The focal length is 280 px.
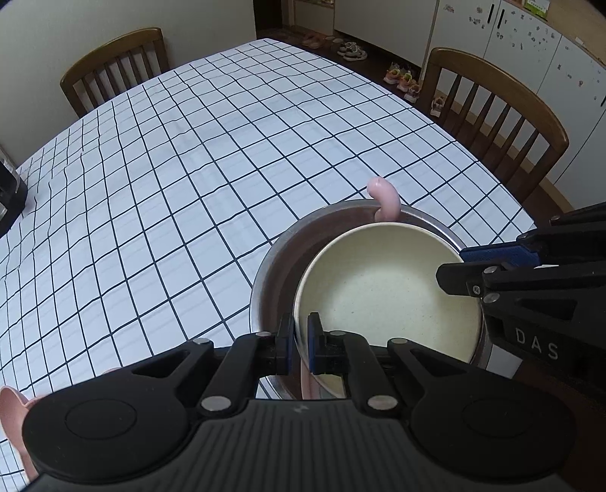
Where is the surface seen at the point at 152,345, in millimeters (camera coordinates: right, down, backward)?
(-137, 88, -230)

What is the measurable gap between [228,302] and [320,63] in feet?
1.618

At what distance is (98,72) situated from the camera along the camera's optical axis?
0.747 m

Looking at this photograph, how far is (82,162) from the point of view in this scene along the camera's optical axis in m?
0.353

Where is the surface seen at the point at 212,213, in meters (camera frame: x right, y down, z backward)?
(-0.094, -0.042, -0.299)

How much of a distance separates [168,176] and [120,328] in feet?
0.649

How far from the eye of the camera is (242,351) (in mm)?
89

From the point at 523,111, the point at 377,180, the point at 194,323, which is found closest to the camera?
the point at 377,180

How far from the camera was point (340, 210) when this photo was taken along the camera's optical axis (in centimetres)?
23.1

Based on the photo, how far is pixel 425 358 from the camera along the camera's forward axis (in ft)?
0.271

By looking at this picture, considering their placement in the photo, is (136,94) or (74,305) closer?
(74,305)

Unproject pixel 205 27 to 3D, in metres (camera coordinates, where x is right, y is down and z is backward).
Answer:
(-0.408, -0.978, -0.895)

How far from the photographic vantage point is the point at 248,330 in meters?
0.239

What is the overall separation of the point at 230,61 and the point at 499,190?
1.848ft

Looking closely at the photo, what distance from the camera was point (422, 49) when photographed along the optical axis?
1.497 meters

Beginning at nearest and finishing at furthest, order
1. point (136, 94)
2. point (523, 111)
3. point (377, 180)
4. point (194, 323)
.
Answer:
point (377, 180), point (194, 323), point (136, 94), point (523, 111)

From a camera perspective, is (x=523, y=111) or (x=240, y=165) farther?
(x=523, y=111)

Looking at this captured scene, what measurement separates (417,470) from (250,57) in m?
0.661

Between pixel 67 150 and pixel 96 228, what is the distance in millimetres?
263

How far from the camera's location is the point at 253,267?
0.268 meters

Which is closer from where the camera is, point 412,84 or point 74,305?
point 74,305

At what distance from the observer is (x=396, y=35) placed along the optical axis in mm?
1579

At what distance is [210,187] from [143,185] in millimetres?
99
